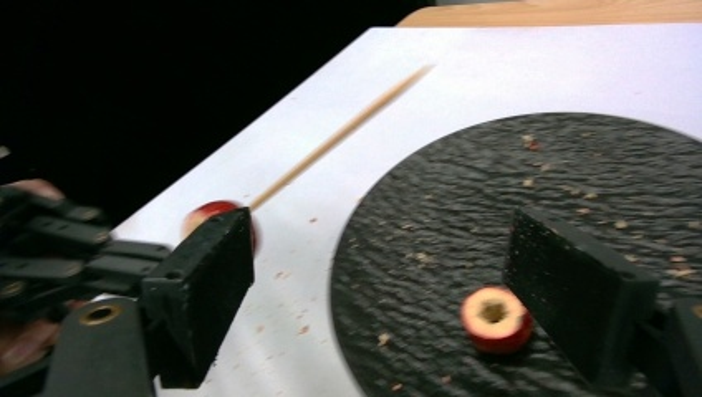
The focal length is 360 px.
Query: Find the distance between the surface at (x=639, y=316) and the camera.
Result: 2.5in
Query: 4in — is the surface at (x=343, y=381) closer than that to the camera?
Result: No
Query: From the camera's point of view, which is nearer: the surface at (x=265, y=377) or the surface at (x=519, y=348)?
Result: The surface at (x=519, y=348)
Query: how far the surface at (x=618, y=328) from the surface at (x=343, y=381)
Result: 6.4in
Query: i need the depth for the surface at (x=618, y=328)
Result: 2.6in
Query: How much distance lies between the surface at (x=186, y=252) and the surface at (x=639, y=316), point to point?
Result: 3.4in
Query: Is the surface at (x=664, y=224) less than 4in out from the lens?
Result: No
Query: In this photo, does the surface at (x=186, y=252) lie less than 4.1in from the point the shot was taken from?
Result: Yes
